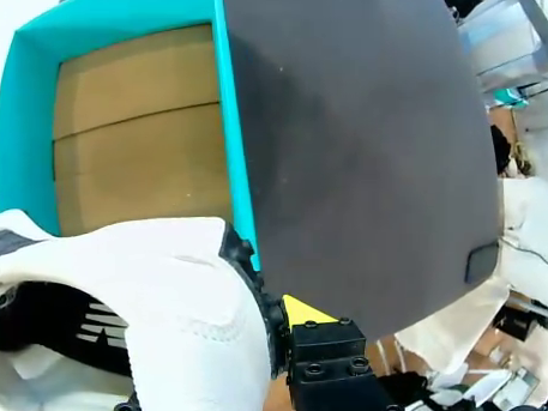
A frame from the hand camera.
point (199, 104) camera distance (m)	0.323
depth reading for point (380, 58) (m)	0.382
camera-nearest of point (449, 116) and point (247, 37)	point (247, 37)
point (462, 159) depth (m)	0.434
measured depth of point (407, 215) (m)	0.407
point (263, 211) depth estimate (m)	0.356
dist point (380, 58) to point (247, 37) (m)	0.244
